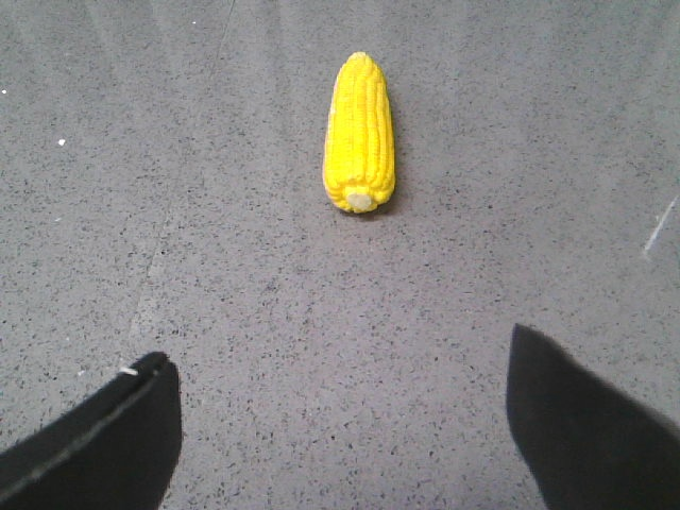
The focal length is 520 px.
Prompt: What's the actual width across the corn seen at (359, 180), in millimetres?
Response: 47

